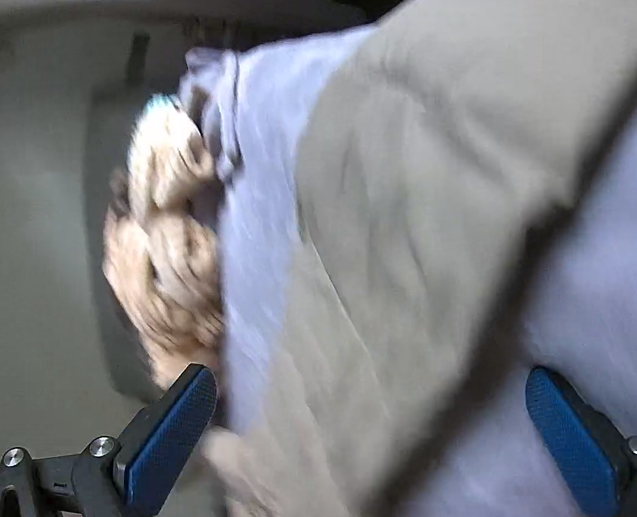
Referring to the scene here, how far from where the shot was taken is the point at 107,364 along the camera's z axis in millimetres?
1760

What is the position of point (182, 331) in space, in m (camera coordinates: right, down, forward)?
(-0.258, 0.135, 0.656)

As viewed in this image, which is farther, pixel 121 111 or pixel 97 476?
pixel 121 111

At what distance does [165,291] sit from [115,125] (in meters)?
1.22

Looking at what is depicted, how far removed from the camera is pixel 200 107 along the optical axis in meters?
0.47

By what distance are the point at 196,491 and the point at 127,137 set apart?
2.11 meters

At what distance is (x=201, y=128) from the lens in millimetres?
496

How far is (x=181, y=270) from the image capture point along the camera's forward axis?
59.2 cm

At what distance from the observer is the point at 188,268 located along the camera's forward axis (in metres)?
0.59

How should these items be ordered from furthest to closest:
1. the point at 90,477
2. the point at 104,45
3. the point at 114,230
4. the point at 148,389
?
the point at 148,389
the point at 104,45
the point at 114,230
the point at 90,477

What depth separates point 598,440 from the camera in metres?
0.06

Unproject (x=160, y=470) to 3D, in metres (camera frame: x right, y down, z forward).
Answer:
(-0.038, 0.048, 0.070)

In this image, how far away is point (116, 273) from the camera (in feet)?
2.17

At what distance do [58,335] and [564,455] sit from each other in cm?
213.5

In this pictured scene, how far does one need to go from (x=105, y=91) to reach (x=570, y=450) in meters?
1.89

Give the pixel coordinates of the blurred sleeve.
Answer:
[439,212]

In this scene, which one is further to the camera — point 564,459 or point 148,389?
point 148,389

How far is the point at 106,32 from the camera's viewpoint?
4.241 feet
